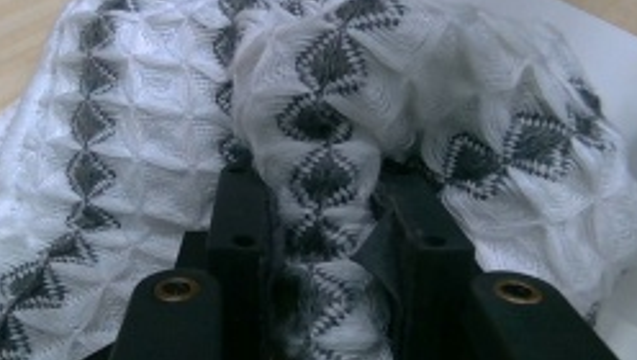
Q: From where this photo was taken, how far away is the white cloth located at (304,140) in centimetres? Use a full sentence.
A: Relative to the camera, the white cloth located at (304,140) sits at a depth of 9.0 centimetres.
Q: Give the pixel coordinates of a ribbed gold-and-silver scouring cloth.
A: This photo doesn't show any ribbed gold-and-silver scouring cloth.
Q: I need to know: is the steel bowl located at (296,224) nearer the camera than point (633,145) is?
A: I can't tell, because I don't see any steel bowl.
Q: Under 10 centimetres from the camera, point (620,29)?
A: no
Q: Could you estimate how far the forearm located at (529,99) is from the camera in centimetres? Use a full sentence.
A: I can't answer that: there isn't a forearm in the photo.
